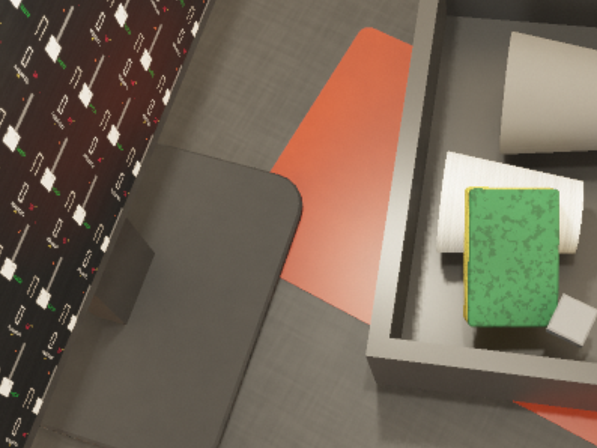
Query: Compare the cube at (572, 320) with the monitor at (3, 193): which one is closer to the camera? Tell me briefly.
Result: The monitor is nearer.
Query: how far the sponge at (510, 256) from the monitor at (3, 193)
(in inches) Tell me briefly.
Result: Around 12.4 inches.
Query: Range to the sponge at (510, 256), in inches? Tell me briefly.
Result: About 28.7 inches from the camera.
